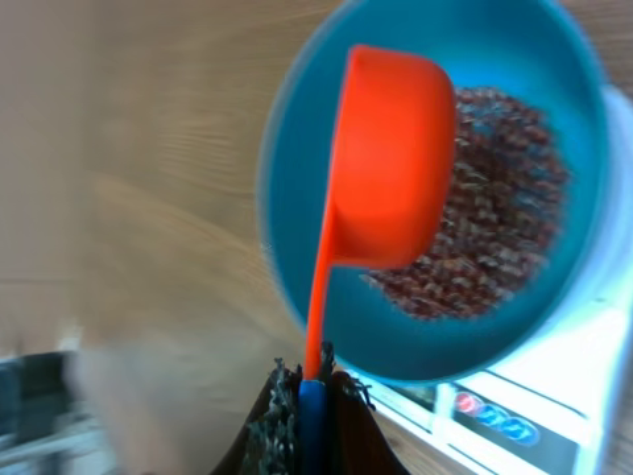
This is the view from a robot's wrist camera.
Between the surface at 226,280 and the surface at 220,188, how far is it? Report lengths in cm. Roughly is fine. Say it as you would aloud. ten centimetres
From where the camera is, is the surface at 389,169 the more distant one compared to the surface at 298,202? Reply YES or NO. NO
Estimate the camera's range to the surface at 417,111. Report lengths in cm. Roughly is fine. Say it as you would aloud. ten centimetres
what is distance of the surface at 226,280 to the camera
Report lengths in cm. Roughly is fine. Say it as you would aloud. forty-five centimetres
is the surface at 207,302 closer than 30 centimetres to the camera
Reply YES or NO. NO
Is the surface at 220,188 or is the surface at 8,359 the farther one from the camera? the surface at 8,359
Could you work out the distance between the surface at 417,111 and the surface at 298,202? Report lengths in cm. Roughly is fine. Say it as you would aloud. fifteen centimetres
